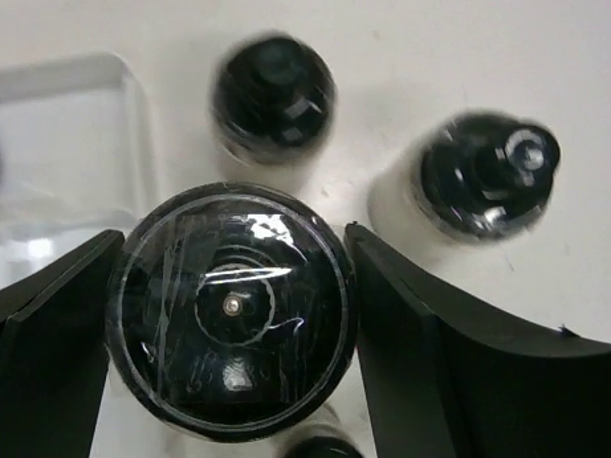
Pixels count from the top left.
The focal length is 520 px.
The grey-capped bottle @ (477, 180) and the dark round cap @ (232, 320): which is further from the camera?
The grey-capped bottle lies farther out.
I need the width of the dark round cap @ (232, 320).
About 5.9 centimeters across.
Distance between the grey-capped bottle @ (477, 180) and the dark round cap @ (232, 320) please
That's roughly 13.7 centimeters.
